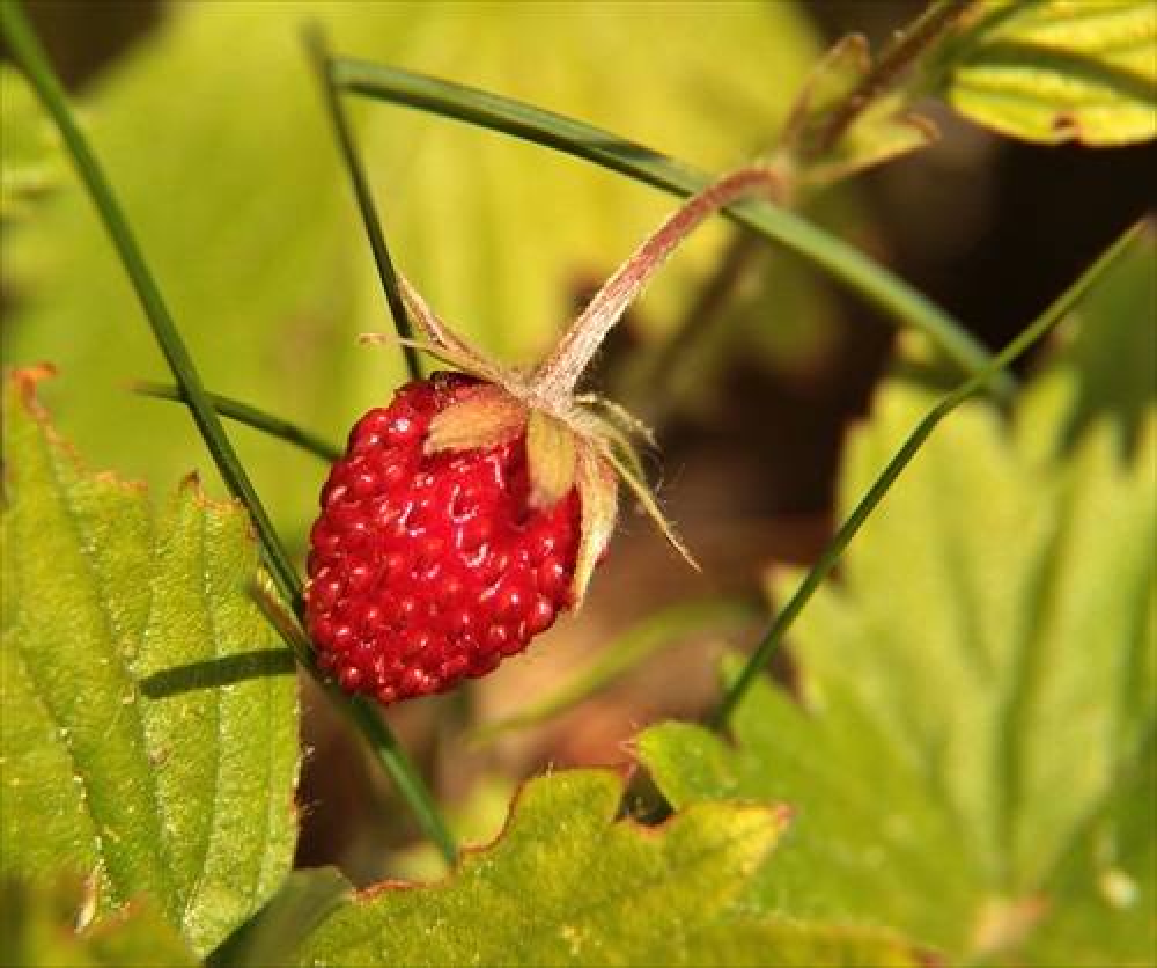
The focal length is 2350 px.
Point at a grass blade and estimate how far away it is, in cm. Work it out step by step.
Pixel: (674, 184)
Opposite edges: (336, 59), (1012, 383)
Size in pixels = √((1012 − 336)² + (383 − 59)²) = 750 px
Actual size ≈ 3.4 cm
Depth = focal length × actual size / size in pixels = 2350 × 3.4 / 750 = 10.7 cm
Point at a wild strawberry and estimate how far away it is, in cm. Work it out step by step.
Pixel: (477, 501)
Opposite edges: (339, 682), (746, 172)
Size in pixels = √((746 − 339)² + (682 − 172)²) = 652 px
Actual size ≈ 2.4 cm
Depth = focal length × actual size / size in pixels = 2350 × 2.4 / 652 = 8.7 cm
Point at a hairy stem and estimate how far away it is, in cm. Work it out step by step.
Pixel: (637, 279)
Opposite edges: (533, 394), (753, 167)
Size in pixels = √((753 − 533)² + (394 − 167)²) = 316 px
Actual size ≈ 1.2 cm
Depth = focal length × actual size / size in pixels = 2350 × 1.2 / 316 = 8.9 cm
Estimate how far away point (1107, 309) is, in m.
0.138
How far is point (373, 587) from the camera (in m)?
0.086
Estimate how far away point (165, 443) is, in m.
0.144
